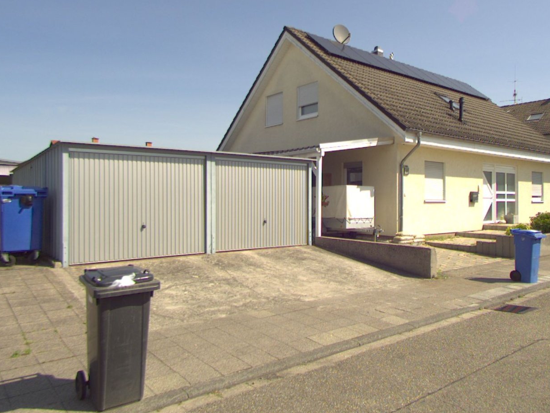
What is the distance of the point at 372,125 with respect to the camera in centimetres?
1375

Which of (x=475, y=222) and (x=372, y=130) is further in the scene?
(x=475, y=222)

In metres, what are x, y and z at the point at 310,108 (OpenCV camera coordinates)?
(1.33, -3.53, 16.52)

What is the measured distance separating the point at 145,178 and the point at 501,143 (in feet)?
40.4

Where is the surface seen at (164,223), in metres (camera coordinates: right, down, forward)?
(-2.13, 0.32, 8.75)

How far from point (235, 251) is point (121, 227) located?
245 cm

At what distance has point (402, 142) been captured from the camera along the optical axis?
13076 millimetres

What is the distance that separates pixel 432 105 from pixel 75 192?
40.3 feet

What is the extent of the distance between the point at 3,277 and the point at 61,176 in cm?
178

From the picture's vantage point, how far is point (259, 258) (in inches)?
359

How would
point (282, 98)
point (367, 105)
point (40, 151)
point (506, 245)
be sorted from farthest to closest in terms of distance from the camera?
1. point (282, 98)
2. point (367, 105)
3. point (506, 245)
4. point (40, 151)

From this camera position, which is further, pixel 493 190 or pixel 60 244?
pixel 493 190

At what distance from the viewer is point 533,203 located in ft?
59.8

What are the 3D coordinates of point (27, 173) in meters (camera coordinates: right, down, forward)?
(-5.70, -0.73, 10.52)

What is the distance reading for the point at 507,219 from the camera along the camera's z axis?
1652 centimetres

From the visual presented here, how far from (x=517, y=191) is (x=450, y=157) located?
504 cm

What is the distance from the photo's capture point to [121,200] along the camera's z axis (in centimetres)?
826

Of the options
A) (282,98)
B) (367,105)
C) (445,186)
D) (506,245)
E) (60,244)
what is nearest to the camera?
(60,244)

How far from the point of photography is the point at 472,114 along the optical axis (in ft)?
55.8

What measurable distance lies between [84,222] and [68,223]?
278 millimetres

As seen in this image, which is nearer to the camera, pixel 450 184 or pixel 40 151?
pixel 40 151

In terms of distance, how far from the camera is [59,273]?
7186 millimetres

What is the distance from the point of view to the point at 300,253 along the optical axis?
32.6ft
